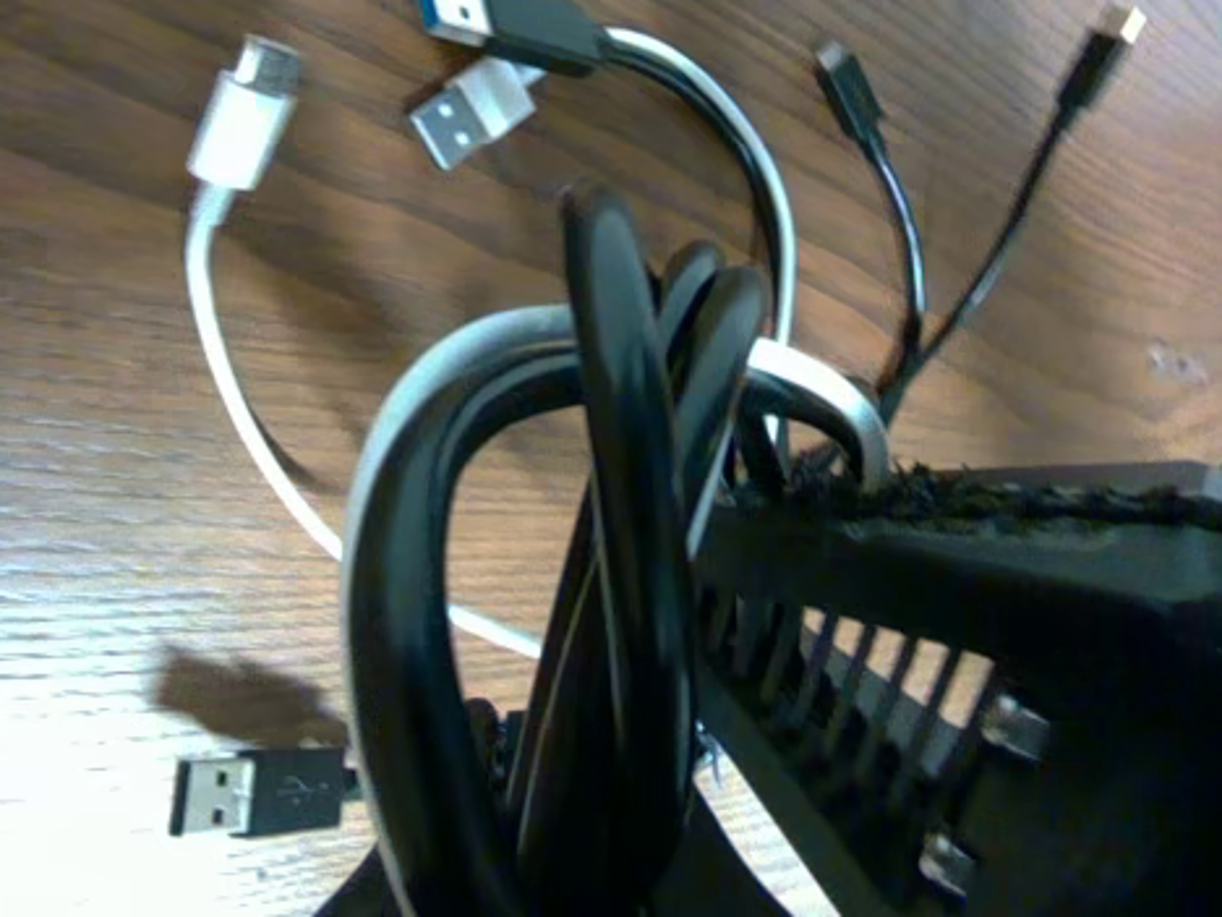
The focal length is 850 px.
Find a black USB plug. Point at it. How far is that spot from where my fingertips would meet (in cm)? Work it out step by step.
Where the fingertips would meet: at (545, 748), depth ≈ 9.5 cm
Black USB plug: at (254, 795), depth ≈ 16.6 cm
Ahead = object depth - fingertip depth = 16.6 - 9.5 = 7.1 cm
Right of the fingertips ≈ -5.8 cm
Down from the fingertips ≈ 3.5 cm
Total distance = √(ahead² + right² + down²) = √(7.1² + (-5.8)² + 3.5²) = 9.8 cm
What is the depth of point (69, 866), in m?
0.149
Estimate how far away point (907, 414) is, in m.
0.285
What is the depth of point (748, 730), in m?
0.114
